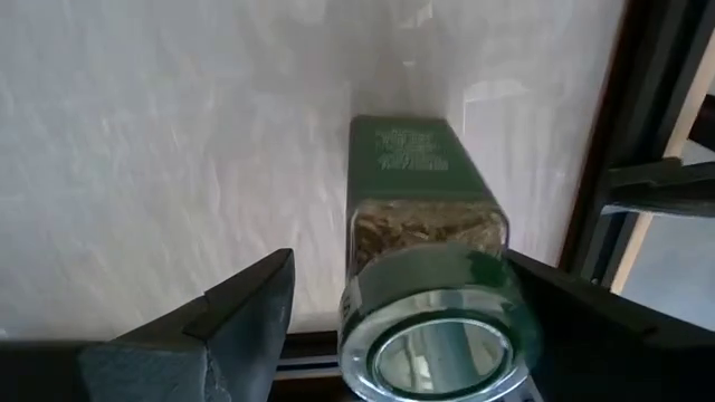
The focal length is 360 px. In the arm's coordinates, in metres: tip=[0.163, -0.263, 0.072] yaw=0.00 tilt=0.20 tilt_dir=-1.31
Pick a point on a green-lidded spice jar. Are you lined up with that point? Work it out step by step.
Green-lidded spice jar: at (440, 344)
Spot straight below the gripper: (393, 264)
Gap right in the image ≈ 0.004 m
Gap up in the image ≈ 0.013 m, after correcting for the viewing angle (in raw pixels, the point is below the landing spot)
Image right, in the arm's axes = (cos(yaw), sin(yaw)) = (cos(0.00), sin(0.00)) = (1.000, 0.000)
Image up, in the arm's axes = (-sin(yaw), cos(yaw)) = (0.000, 1.000)
Move = gap right · image right + gap up · image up = 0.004 · (1.000, 0.000) + 0.013 · (0.000, 1.000) = (0.004, 0.013) m
New position = tip + move = (0.163, -0.263) + (0.004, 0.013) = (0.167, -0.250) m
Distance to move = √(0.004² + 0.013²) = 0.014 m
Lined up (within 0.02 m)? 0.014 < 0.02, so yes
